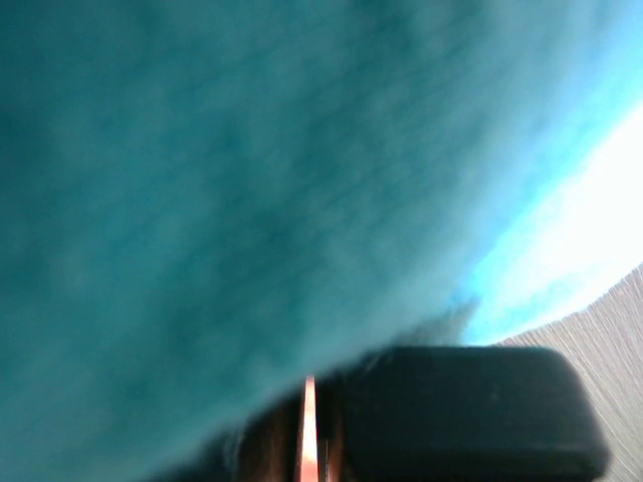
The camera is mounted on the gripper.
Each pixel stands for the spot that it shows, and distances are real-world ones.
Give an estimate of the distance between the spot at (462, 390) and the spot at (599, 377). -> 36.5 centimetres.
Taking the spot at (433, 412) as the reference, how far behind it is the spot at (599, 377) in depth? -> 28.3 centimetres.
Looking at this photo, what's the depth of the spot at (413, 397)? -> 3.2 centimetres.
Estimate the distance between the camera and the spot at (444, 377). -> 3.3 centimetres.
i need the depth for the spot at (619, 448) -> 36.1 centimetres.
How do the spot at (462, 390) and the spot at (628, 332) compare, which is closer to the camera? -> The spot at (462, 390).
